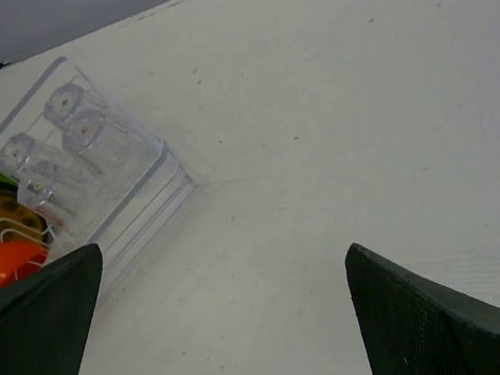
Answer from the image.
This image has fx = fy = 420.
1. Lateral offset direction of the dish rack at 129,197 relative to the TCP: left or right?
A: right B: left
B: left
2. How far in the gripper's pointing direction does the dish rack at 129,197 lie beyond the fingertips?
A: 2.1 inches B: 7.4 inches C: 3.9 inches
B: 7.4 inches
